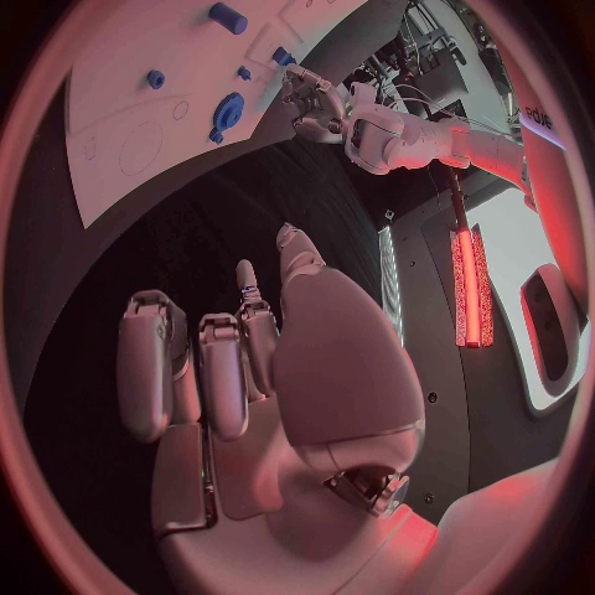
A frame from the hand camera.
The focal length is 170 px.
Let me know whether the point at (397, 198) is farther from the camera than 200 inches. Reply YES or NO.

NO.

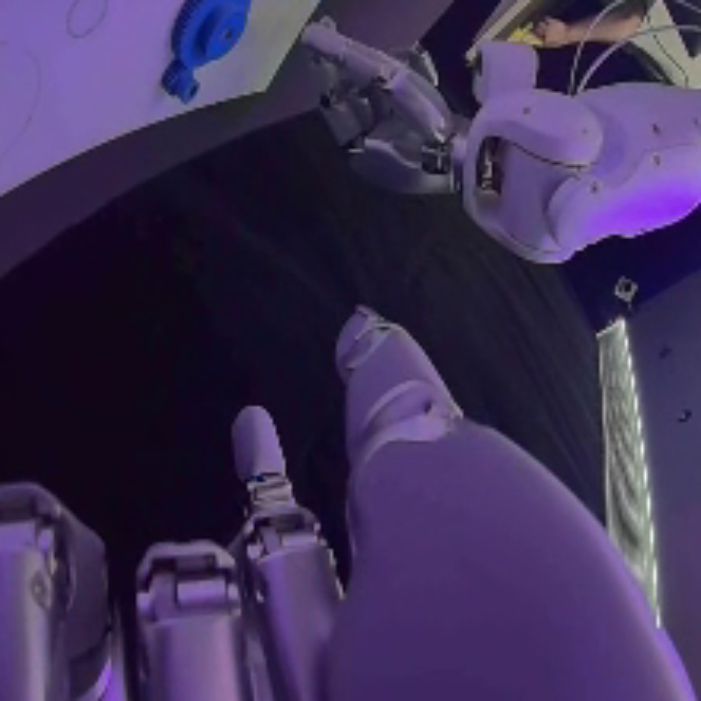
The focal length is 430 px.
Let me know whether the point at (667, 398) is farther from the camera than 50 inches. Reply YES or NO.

YES.

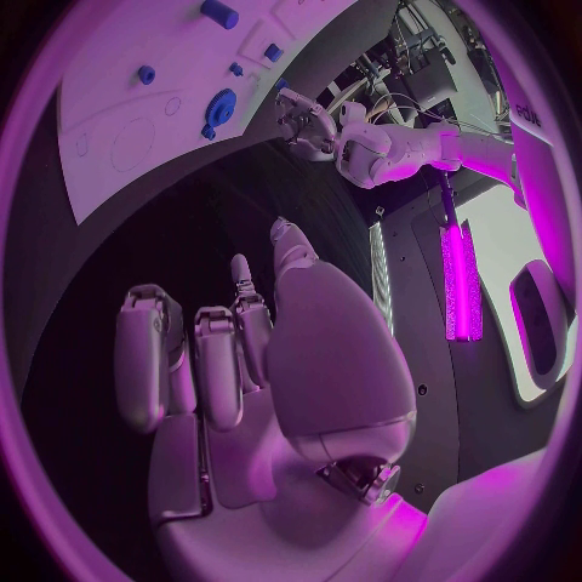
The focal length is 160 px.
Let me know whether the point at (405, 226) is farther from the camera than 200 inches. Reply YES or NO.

NO.

